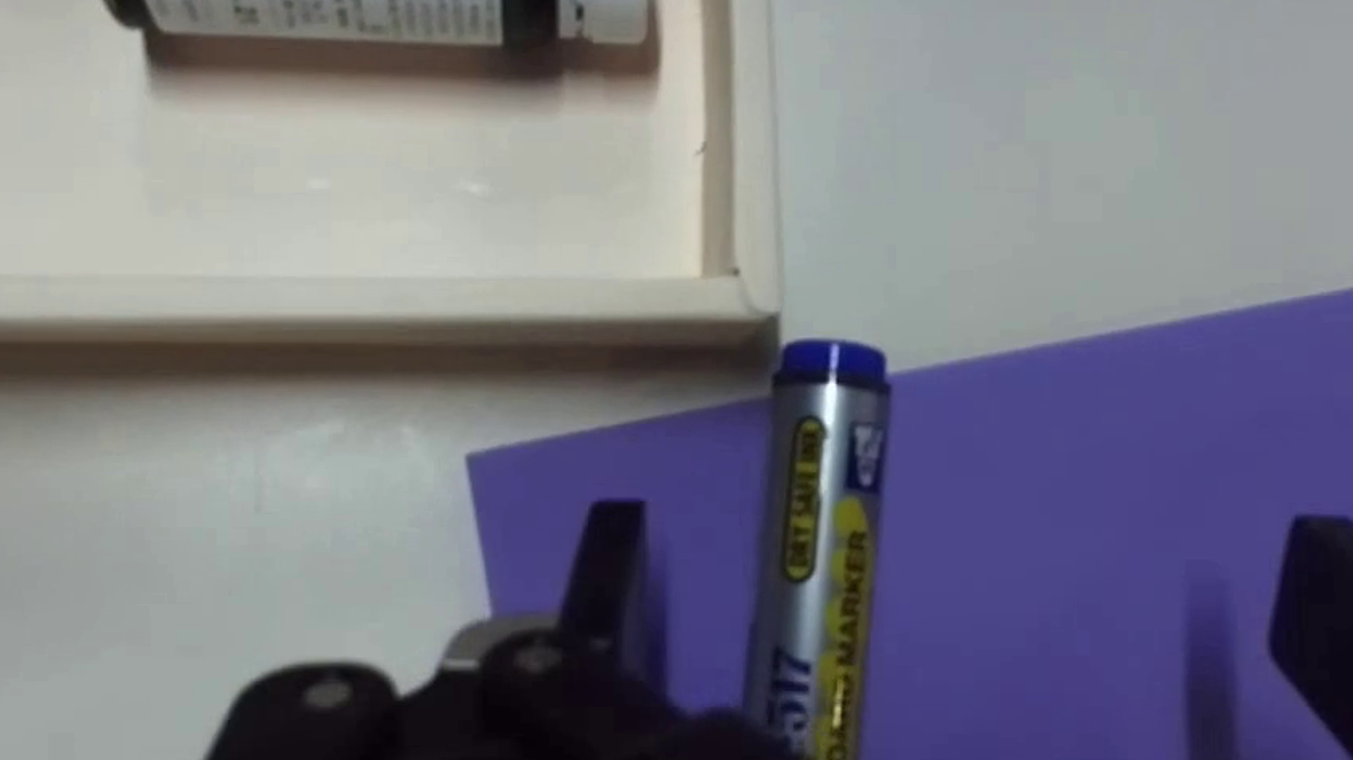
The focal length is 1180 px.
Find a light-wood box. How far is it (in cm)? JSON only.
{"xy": [16, 172], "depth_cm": 17.8}
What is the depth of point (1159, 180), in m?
0.21
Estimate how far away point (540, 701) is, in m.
0.11
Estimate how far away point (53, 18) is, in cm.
18.2
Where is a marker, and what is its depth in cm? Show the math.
Location: (831, 392)
Edges: (762, 554), (875, 565)
Size in pixels = √((875 - 762)² + (565 - 554)²) = 114 px
Actual size ≈ 1.7 cm
Distance from the camera = focal length · actual size / size in pixels = 1180 · 1.7 / 114 = 17.6 cm
